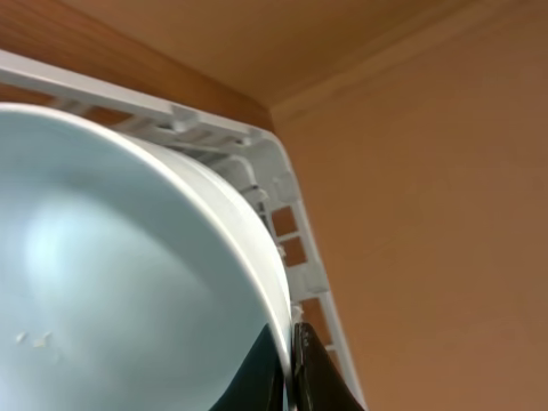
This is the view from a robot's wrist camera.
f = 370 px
Of the two, the surface at (249, 98) and the surface at (391, 311), the farther is the surface at (249, 98).
Taking depth into account, the surface at (203, 85) and the surface at (51, 389) are 42.0 cm apart.
Of the surface at (51, 389) and the surface at (509, 176), the one with the larger depth is the surface at (509, 176).
The z-distance from the camera to the surface at (359, 288) is 50.3 cm.
The depth at the surface at (203, 85) is 49.1 cm.
The surface at (481, 284) sits 43.0 cm from the camera.
The distance of the surface at (359, 288) from the surface at (481, 284) is about 15.0 cm.
Taking depth into account, the surface at (391, 311) and the surface at (509, 176) are 22.0 cm apart.
